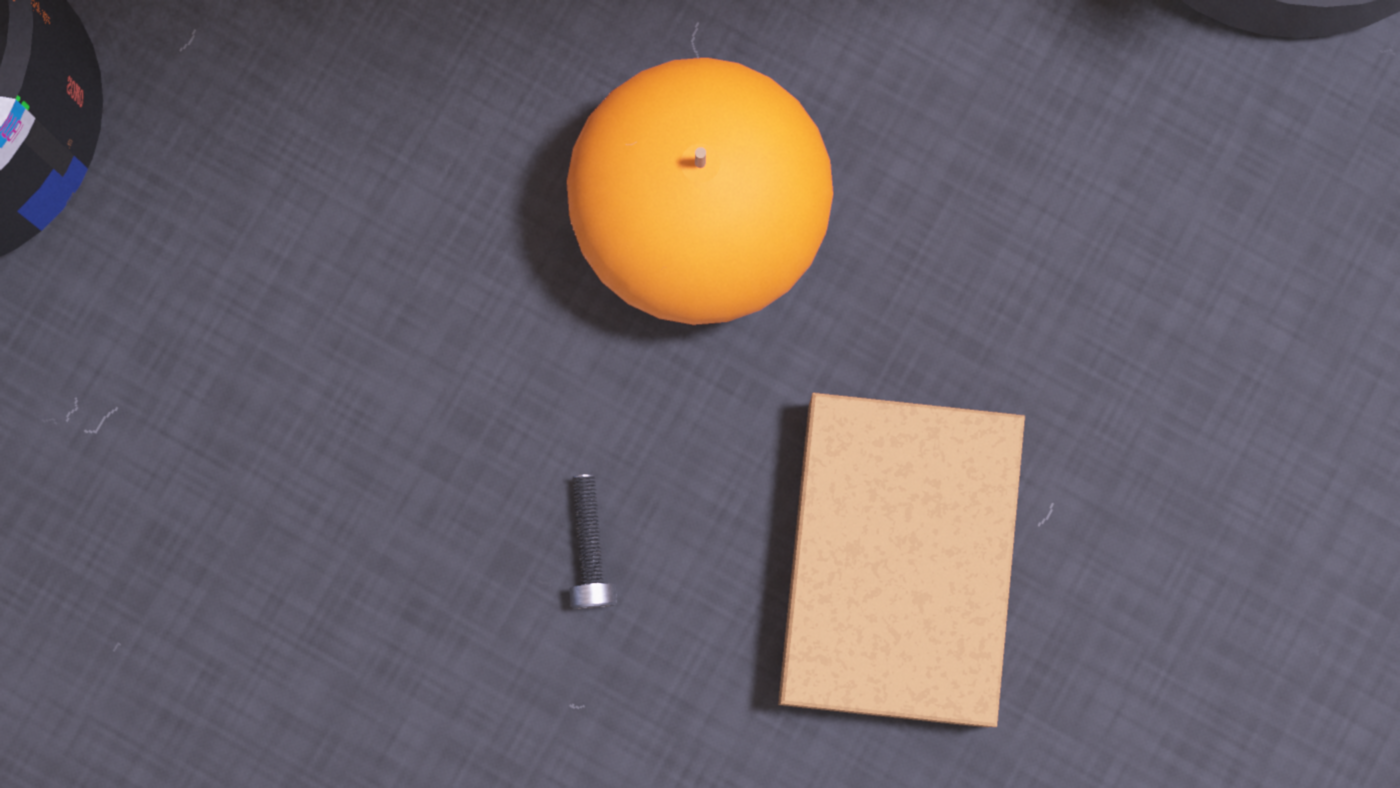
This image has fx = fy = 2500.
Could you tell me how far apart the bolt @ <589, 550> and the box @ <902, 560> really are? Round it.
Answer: about 8 cm
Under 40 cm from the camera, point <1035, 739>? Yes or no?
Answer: no
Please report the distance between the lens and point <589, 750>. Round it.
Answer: about 61 cm
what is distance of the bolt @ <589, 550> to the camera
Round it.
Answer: about 61 cm
